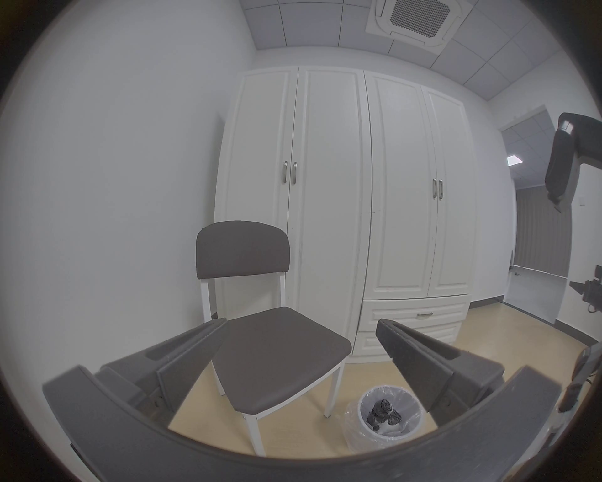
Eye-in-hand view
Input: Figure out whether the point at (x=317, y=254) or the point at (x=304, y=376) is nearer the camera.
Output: the point at (x=304, y=376)
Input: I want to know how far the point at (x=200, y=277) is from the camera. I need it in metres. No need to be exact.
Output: about 0.49 m
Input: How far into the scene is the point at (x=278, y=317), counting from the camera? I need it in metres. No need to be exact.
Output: about 0.61 m
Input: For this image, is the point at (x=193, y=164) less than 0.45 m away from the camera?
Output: no
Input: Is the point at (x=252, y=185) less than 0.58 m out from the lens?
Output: no
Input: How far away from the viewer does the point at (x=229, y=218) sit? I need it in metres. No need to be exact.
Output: about 0.79 m
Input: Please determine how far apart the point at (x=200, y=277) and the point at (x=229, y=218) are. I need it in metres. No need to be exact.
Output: about 0.38 m
